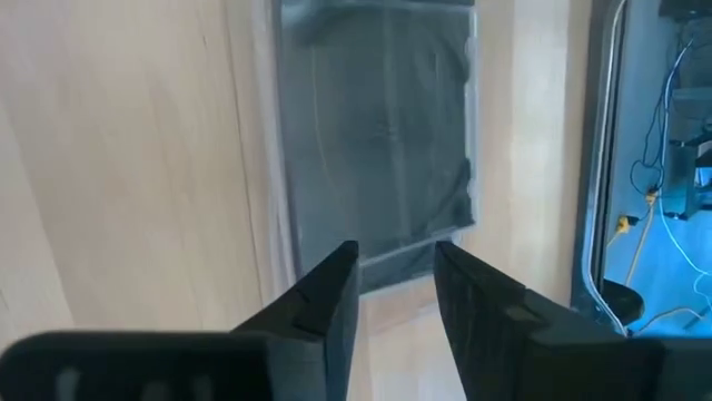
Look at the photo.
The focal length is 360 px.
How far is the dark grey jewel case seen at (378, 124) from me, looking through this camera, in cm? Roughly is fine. The camera is 21 cm from the dark grey jewel case seen at (378, 124).
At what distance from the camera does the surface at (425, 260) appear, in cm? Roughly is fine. About 25 cm from the camera.
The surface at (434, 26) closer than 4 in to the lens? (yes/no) No
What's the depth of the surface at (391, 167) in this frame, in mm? Approximately 219 mm.
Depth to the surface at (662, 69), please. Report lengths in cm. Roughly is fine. The surface at (662, 69) sits about 212 cm away.
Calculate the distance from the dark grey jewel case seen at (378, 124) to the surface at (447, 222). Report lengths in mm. roughly 89 mm
